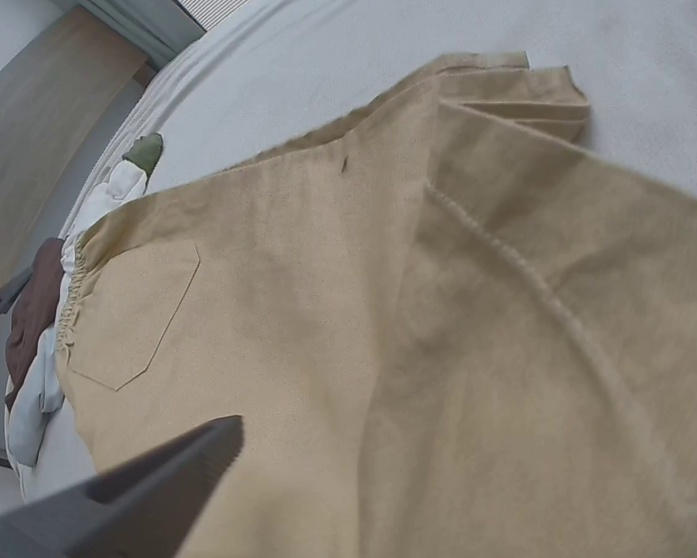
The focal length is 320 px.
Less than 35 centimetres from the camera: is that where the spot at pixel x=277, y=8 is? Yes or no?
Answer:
no
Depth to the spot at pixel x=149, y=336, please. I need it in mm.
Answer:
Its depth is about 204 millimetres.
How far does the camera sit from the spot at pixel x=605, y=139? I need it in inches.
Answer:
I'd estimate 4.0 inches.
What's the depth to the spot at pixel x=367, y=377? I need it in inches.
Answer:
I'd estimate 5.1 inches.
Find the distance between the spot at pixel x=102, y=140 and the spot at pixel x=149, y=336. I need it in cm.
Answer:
It comes to 115.3 centimetres.
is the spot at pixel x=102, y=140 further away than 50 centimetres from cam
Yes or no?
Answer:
yes
